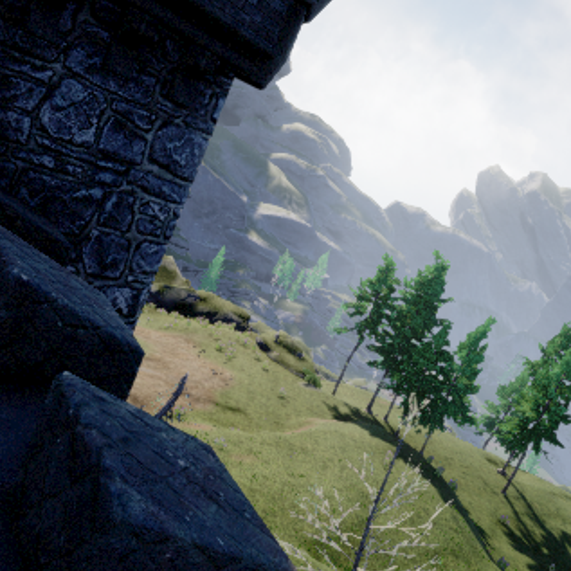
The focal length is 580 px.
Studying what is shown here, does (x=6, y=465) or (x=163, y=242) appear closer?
(x=6, y=465)

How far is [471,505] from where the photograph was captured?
36.9 m

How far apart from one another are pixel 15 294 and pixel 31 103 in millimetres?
3843

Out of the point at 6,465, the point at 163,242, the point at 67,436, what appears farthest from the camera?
the point at 163,242

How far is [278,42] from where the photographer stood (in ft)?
30.1

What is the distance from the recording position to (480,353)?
36.7m

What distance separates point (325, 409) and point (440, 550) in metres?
16.7

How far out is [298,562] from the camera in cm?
1845

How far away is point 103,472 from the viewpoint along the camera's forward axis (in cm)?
293

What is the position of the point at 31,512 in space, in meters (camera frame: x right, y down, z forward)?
(-1.36, 1.27, 3.51)

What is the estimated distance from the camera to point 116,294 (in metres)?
9.94

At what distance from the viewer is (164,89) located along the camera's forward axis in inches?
351

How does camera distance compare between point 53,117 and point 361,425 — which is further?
point 361,425

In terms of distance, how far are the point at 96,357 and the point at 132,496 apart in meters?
2.83

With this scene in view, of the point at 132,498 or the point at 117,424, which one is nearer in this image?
the point at 132,498

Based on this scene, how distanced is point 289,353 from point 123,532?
4632cm

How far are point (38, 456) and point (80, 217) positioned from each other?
5.87m

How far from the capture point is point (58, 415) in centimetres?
350

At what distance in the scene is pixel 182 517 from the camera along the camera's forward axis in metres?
2.98

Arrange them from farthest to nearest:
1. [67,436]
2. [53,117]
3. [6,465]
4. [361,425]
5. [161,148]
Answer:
[361,425] → [161,148] → [53,117] → [6,465] → [67,436]

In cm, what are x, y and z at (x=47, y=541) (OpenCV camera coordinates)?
(-118, 133, 324)

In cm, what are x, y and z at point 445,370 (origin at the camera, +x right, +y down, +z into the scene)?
(1117, 588, 3821)

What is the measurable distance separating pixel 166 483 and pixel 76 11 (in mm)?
6531
